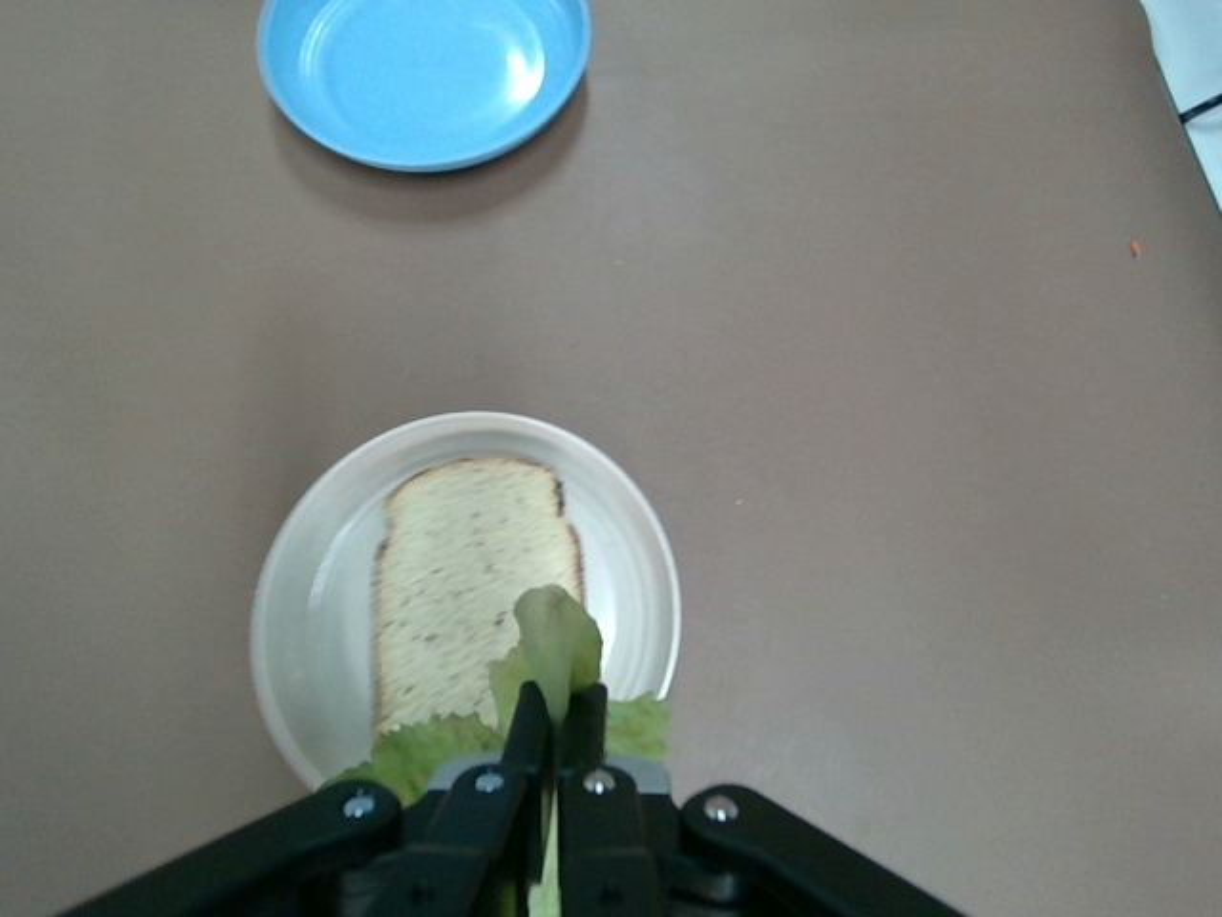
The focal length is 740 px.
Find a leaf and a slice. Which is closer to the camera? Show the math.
Leaf: at (547, 658), depth: about 15.1 cm
Slice: at (466, 595), depth: about 35.3 cm
Comparison: 15.1 < 35.3
Answer: leaf
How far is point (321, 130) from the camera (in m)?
0.433
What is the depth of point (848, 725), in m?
0.359
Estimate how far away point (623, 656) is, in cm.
35.3
